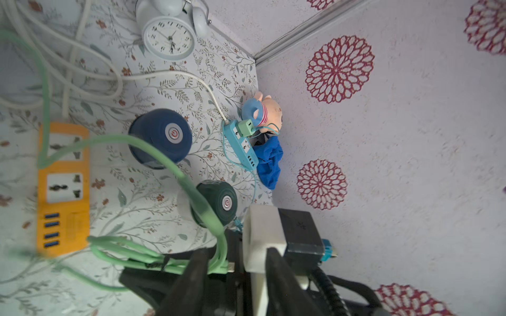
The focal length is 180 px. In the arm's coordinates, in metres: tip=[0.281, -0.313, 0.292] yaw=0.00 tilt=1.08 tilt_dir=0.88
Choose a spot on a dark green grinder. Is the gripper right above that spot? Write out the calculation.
Dark green grinder: pixel (216, 202)
Going straight down, the gripper lands at: (98, 226)
Offset right in the image ≈ 0.139 m
Offset up in the image ≈ 0.035 m
Image right, in the arm's axes = (cos(yaw), sin(yaw)) = (cos(0.00), sin(0.00)) = (1.000, 0.000)
Image up, in the arm's axes = (-sin(yaw), cos(yaw)) = (0.000, 1.000)
Move = offset right × image right + offset up × image up = 0.139 × (1.000, 0.000) + 0.035 × (0.000, 1.000) = (0.139, 0.035) m
New position = tip + move = (0.281, -0.313) + (0.139, 0.035) = (0.420, -0.278) m
Length of the move = √(0.139² + 0.035²) = 0.143 m
Lined up (within 0.02 m)? 0.143 ≥ 0.02, so no
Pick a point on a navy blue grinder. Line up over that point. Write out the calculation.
Navy blue grinder: pixel (160, 137)
Going straight down, the gripper lands at: (98, 226)
Offset right in the image ≈ 0.025 m
Offset up in the image ≈ 0.115 m
Image right, in the arm's axes = (cos(yaw), sin(yaw)) = (cos(0.00), sin(0.00)) = (1.000, 0.000)
Image up, in the arm's axes = (-sin(yaw), cos(yaw)) = (0.000, 1.000)
Move = offset right × image right + offset up × image up = 0.025 × (1.000, 0.000) + 0.115 × (0.000, 1.000) = (0.025, 0.115) m
New position = tip + move = (0.281, -0.313) + (0.025, 0.115) = (0.306, -0.198) m
Length of the move = √(0.025² + 0.115²) = 0.118 m
Lined up already (within 0.02 m)? 0.118 ≥ 0.02, so no
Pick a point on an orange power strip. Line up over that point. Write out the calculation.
Orange power strip: pixel (64, 188)
Going straight down, the gripper lands at: (98, 226)
Offset right in the image ≈ -0.051 m
Offset up in the image ≈ 0.048 m
Image right, in the arm's axes = (cos(yaw), sin(yaw)) = (cos(0.00), sin(0.00)) = (1.000, 0.000)
Image up, in the arm's axes = (-sin(yaw), cos(yaw)) = (0.000, 1.000)
Move = offset right × image right + offset up × image up = -0.051 × (1.000, 0.000) + 0.048 × (0.000, 1.000) = (-0.051, 0.048) m
New position = tip + move = (0.281, -0.313) + (-0.051, 0.048) = (0.230, -0.265) m
Length of the move = √((-0.051)² + 0.048²) = 0.070 m
Lined up already (within 0.02 m)? 0.070 ≥ 0.02, so no
